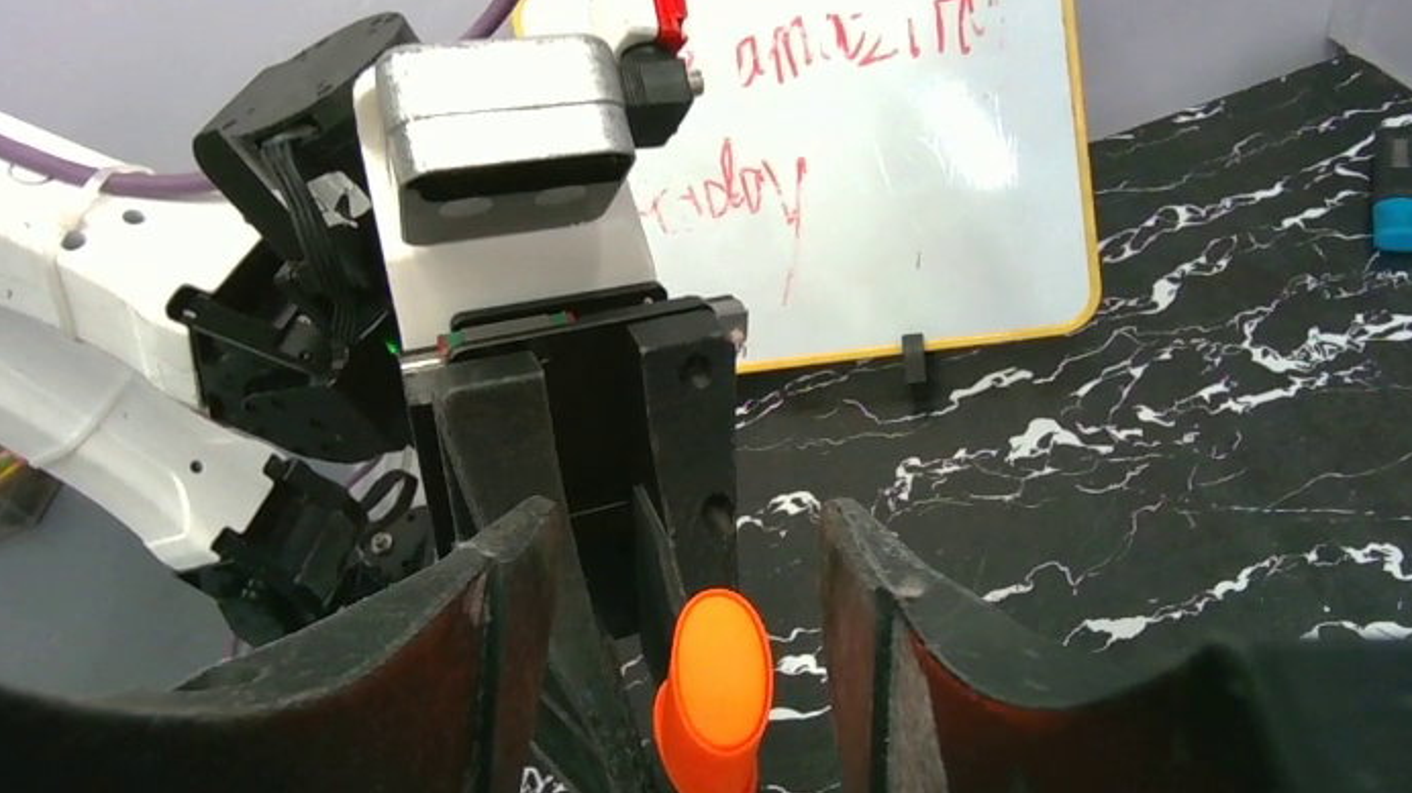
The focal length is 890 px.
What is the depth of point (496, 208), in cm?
17.0
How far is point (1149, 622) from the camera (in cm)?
42.9
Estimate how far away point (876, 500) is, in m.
0.524
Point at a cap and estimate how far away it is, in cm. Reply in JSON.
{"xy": [717, 698], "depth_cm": 13.2}
